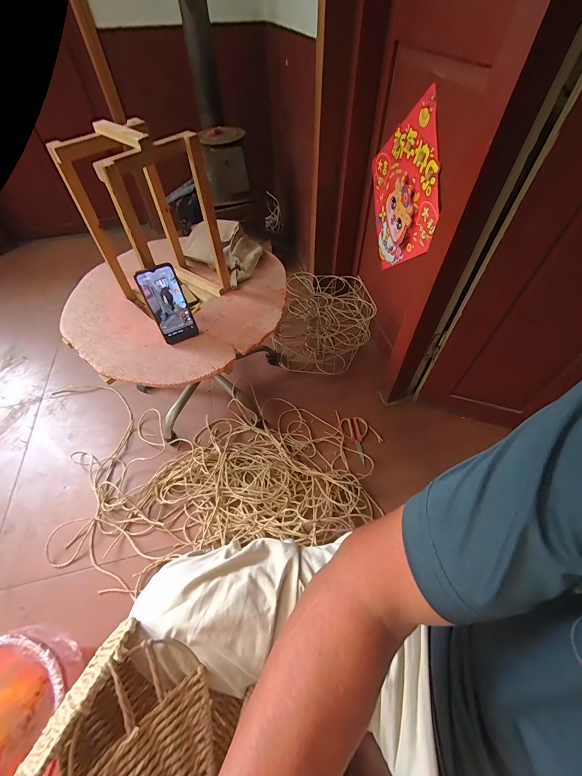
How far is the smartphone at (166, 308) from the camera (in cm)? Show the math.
Edge pixels: (151, 269), (184, 340)
Real span across the view ≈ 16.6 cm
Span in pixels = √((184 - 151)² + (340 - 269)²) = 78 px
Focal length ≈ 310 px
Depth = focal length · real span / span in pixels = 310 · 16.6 / 78 = 66.0 cm
